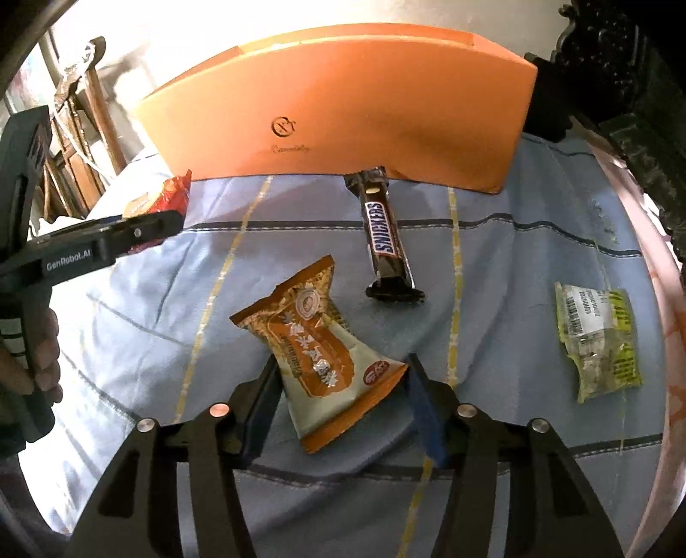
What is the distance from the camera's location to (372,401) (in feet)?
0.320

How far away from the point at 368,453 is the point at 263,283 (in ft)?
0.341

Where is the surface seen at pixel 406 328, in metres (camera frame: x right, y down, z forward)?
(0.029, 0.017, 0.124)

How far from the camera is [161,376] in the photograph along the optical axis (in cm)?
12.1

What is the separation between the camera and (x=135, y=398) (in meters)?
0.114

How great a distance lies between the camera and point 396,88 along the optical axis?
0.120 meters

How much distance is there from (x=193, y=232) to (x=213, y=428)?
0.160 m

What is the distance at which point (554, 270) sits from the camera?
0.412 feet

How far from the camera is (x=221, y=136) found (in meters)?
0.169

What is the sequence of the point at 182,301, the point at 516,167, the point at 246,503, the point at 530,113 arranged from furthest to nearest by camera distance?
the point at 530,113 > the point at 516,167 > the point at 182,301 > the point at 246,503

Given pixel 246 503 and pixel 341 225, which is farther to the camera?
pixel 341 225

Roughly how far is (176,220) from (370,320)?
144 millimetres

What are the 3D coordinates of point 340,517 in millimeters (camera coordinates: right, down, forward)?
(-2, 96, 83)

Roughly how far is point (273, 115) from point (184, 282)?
0.427 feet

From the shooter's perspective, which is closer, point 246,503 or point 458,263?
point 246,503

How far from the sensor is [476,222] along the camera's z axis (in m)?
0.150

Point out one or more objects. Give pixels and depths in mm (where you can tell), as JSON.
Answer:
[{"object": "green packet", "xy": [600, 344]}, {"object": "wooden chair", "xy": [77, 150]}, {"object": "orange box", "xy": [343, 107], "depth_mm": 140}, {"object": "red packet", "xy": [172, 193], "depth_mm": 161}]

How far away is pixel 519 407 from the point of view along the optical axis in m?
0.095
